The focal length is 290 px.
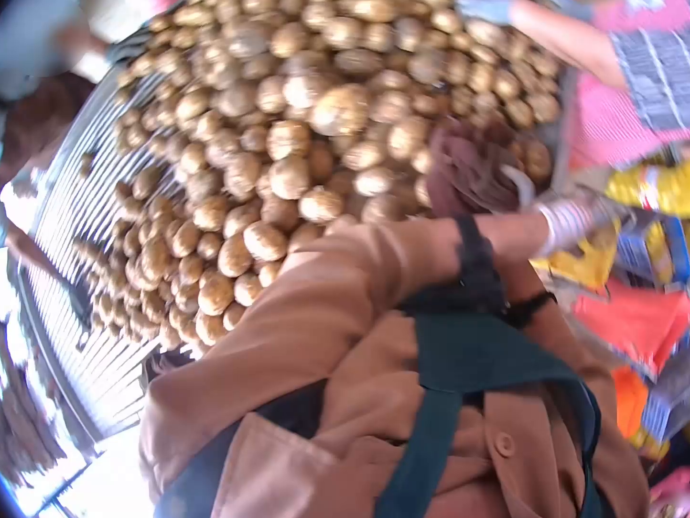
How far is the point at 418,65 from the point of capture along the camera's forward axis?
1.353 feet

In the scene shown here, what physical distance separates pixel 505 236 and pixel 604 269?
1.747 feet

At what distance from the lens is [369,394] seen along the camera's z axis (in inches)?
6.04

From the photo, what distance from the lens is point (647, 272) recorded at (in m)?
0.864

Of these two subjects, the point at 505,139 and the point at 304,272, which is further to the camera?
the point at 505,139

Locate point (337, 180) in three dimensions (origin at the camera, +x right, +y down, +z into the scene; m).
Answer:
(-0.014, -0.133, 0.491)

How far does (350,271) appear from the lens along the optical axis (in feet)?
0.849

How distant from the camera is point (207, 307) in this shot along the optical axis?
0.454 meters

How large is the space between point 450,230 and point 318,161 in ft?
0.871

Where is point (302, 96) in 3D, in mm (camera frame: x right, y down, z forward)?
(-68, -230, 374)

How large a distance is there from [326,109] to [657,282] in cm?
163.5

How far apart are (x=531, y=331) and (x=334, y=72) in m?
0.494

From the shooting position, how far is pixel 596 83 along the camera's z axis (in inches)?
12.33

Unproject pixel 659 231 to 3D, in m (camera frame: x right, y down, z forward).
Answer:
(1.491, -0.115, 0.780)

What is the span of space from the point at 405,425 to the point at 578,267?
1.299m

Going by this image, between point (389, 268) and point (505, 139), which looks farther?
point (505, 139)

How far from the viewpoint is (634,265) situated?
3.189 ft

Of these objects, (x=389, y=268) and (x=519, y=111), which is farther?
(x=519, y=111)

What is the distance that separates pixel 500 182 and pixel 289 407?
0.355 m

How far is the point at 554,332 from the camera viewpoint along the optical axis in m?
0.288

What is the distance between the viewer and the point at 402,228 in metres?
0.275
